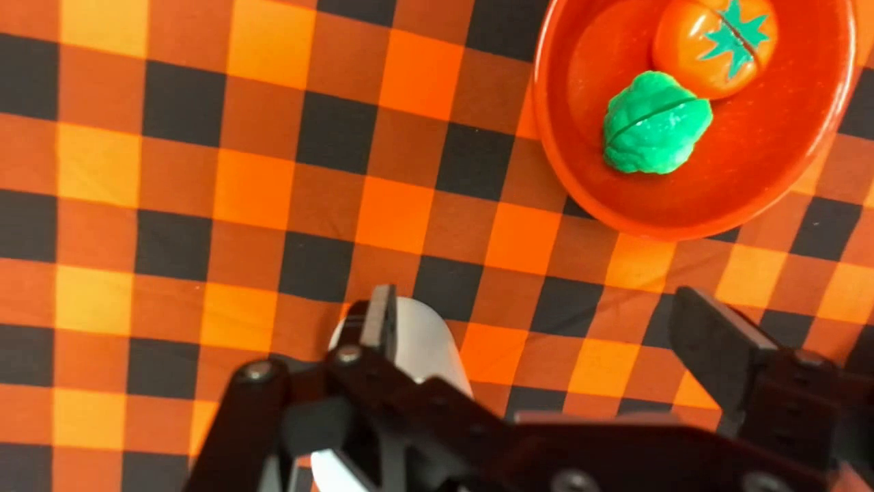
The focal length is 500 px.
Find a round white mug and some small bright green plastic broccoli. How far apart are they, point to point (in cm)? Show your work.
Round white mug: pixel (427, 335), depth ≈ 27.8 cm
Small bright green plastic broccoli: pixel (657, 124), depth ≈ 24.9 cm
Difference across the image ≈ 15.9 cm
Depth difference = 27.8 - 24.9 = 2.9 cm
Straight-line distance = √(difference across the image² + depth difference²) = √(15.9² + 2.9²) = 16.2 cm
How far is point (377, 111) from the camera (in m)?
0.288
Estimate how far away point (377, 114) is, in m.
0.288
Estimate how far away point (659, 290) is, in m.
0.341
